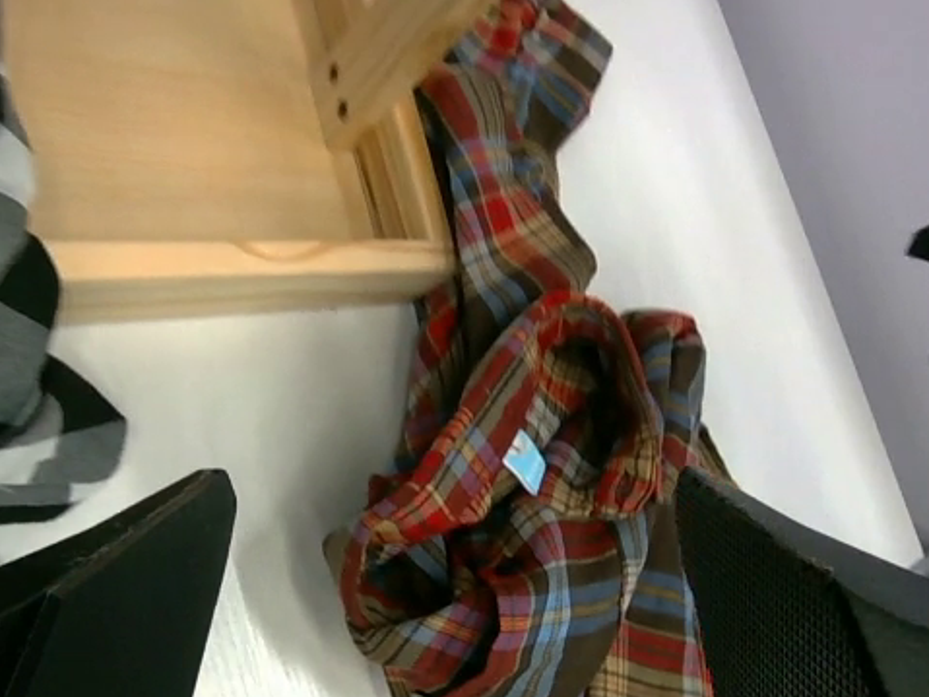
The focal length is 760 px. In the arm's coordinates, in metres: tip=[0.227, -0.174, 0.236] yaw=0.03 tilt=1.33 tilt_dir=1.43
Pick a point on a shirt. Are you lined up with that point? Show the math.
Shirt: at (470, 564)
Where the gripper would land if it went straight down: (152, 604)
Error right in the image ≈ 0.127 m
Error up in the image ≈ 0.023 m
Image right, in the arm's axes = (cos(yaw), sin(yaw)) = (cos(0.03), sin(0.03)) = (1.000, 0.030)
Image up, in the arm's axes = (-sin(yaw), cos(yaw)) = (-0.030, 1.000)
Move = error right · image right + error up · image up = 0.127 · (1.000, 0.030) + 0.023 · (-0.030, 1.000) = (0.126, 0.027) m
Target = tip + move = (0.227, -0.174) + (0.126, 0.027) = (0.353, -0.147) m
Distance to move = √(0.126² + 0.027²) = 0.129 m
Lined up (within 0.02 m)? 0.129 ≥ 0.02, so no
